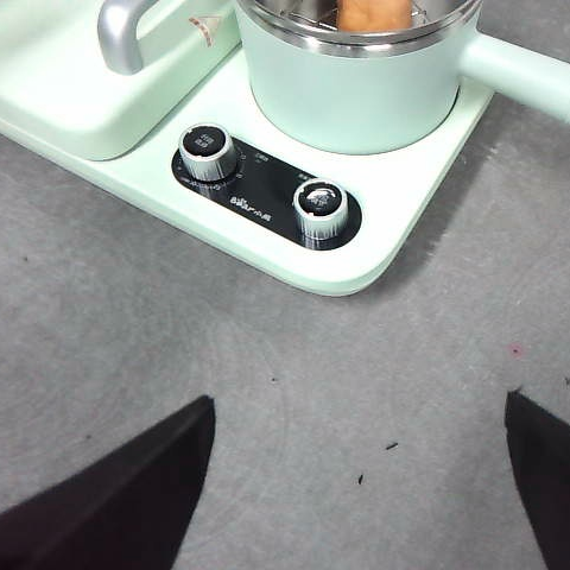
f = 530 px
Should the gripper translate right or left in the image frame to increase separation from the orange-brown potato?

Left.

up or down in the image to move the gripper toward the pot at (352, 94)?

Up.

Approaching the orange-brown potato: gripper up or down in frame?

Up.

